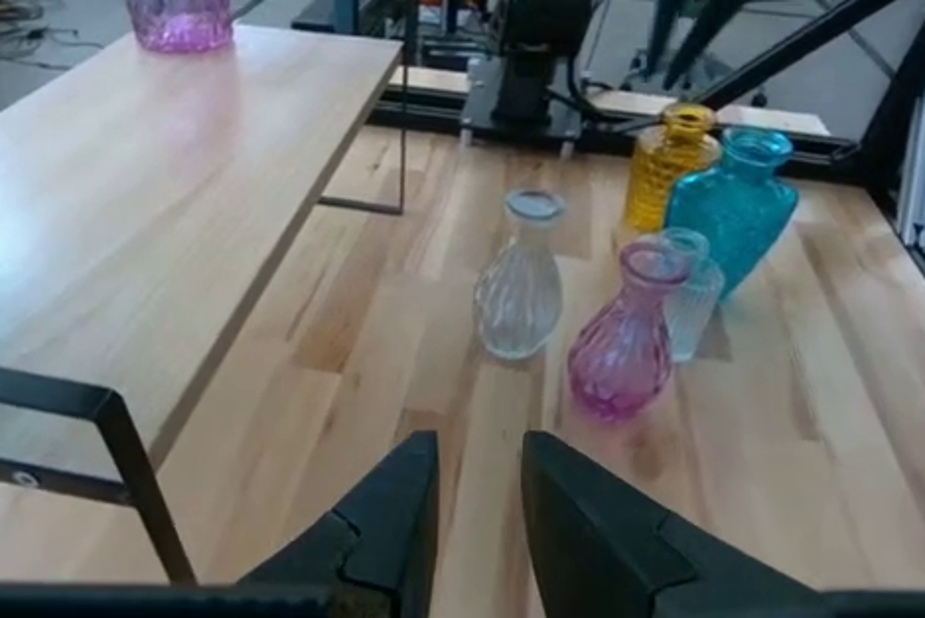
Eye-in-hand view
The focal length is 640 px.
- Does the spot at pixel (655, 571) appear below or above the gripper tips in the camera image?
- below
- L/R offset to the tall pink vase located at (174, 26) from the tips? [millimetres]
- 184 millimetres to the left
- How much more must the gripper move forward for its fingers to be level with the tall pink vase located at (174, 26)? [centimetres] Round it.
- 38 centimetres
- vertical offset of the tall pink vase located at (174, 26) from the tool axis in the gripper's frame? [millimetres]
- 114 millimetres up
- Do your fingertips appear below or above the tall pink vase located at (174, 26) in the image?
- below
